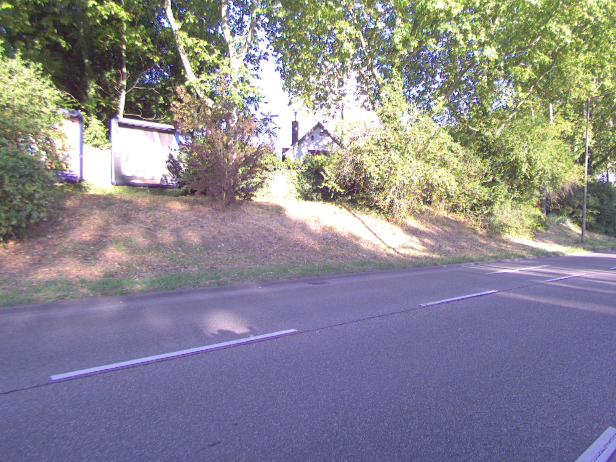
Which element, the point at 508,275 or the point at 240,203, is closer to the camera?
the point at 508,275

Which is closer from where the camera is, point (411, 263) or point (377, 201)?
point (411, 263)

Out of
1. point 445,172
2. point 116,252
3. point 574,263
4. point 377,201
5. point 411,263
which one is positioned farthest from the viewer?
point 377,201

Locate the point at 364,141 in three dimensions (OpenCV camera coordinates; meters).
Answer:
(2.54, -3.86, 18.56)

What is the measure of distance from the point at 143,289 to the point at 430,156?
15594 mm

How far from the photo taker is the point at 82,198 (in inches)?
541

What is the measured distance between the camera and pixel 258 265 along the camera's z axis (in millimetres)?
11760

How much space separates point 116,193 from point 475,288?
14.3 meters

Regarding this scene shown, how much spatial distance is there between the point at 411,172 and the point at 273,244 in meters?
7.39

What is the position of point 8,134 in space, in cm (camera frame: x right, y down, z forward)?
(-733, -229, 1022)

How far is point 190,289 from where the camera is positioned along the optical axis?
894cm

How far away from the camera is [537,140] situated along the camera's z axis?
26.1m

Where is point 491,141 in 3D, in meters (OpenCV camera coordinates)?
(12.42, -5.82, 28.05)

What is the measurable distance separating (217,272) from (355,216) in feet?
34.0

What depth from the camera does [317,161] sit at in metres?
25.2

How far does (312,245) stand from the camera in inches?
599

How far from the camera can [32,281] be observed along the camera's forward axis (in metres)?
8.55

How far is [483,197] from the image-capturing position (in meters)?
25.7

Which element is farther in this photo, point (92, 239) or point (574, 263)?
point (574, 263)

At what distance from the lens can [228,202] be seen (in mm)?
15632

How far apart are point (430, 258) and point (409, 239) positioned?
341cm

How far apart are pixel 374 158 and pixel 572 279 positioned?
9.72 meters

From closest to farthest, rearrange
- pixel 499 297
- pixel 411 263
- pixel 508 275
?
pixel 499 297 < pixel 508 275 < pixel 411 263
